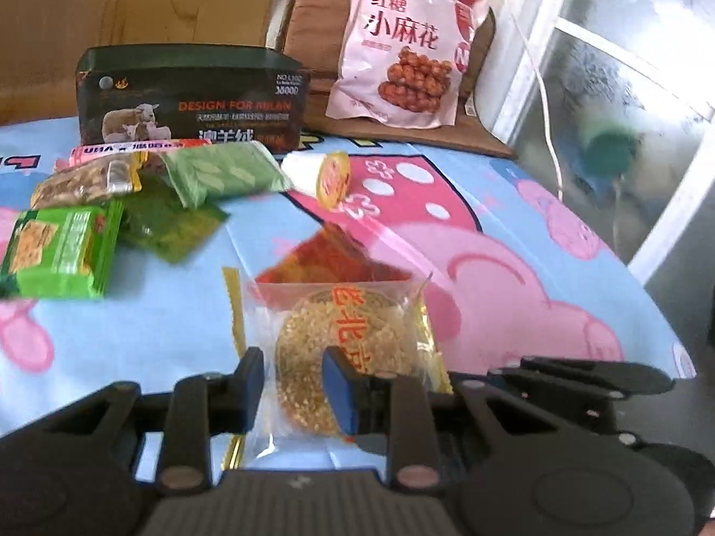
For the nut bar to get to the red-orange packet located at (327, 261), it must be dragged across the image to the right.
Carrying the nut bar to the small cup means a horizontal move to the right in the frame.
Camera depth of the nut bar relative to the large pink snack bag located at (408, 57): closer.
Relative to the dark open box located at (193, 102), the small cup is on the right in the image.
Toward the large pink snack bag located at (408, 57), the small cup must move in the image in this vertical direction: up.
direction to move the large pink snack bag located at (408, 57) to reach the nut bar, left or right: left
